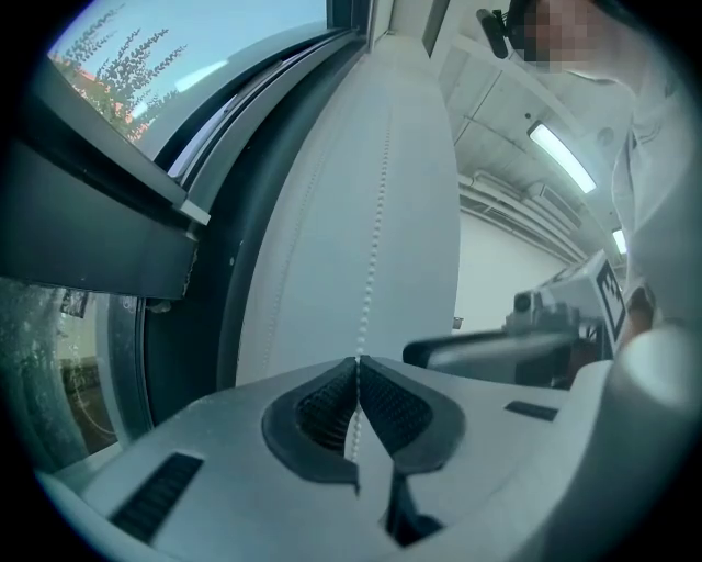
### Is the gap between the camera and pixel 317,205 smaller than 20 inches? Reply YES or NO.
YES.

### Figure out whether pixel 452,176 or pixel 244,213 is nearer the camera.
Pixel 244,213.

### which one closer to camera, pixel 310,194 or pixel 445,348?
Pixel 445,348.

### need distance pixel 317,205 to pixel 244,213
3.2 inches.

### Camera-to-pixel 438,323 range?
6.7 inches.

### If I'm looking through this camera, how far away is pixel 321,216?
7.1 inches.

